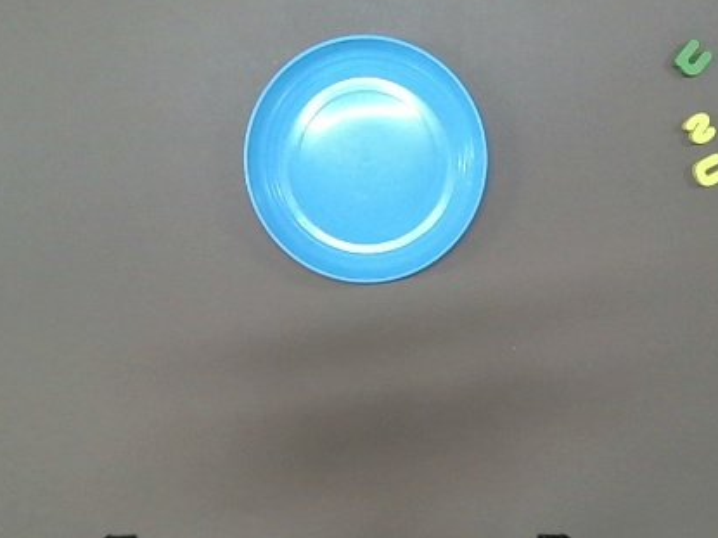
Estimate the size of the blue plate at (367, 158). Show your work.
Real span ≈ 19.6 cm
Opposite edges: (366, 37), (366, 281)
Span in the image = 281 - 37 = 244 px
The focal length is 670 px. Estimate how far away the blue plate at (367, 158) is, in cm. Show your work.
Depth = focal length × real span / span in the image = 670 × 19.6 / 244 = 53.8 cm
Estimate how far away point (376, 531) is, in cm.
63.2
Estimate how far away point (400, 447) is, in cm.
61.5
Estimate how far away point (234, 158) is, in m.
0.566
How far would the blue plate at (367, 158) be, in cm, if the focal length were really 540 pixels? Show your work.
Depth = focal length × real span / span in the image = 540 × 19.6 / 244 = 43.4 cm
